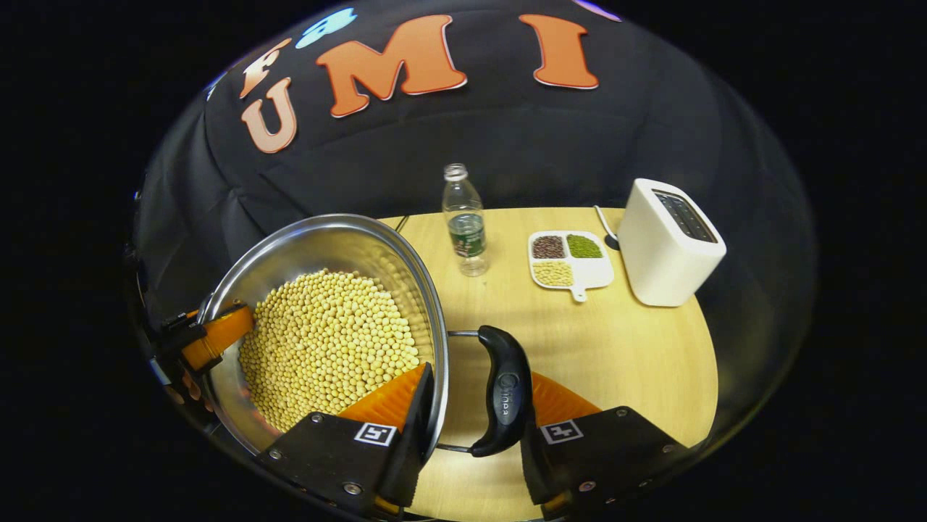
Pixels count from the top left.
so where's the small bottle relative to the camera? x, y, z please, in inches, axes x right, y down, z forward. (-0.2, -4.1, 12.5)
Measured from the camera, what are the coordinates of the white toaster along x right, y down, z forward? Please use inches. (10.6, -2.2, 9.2)
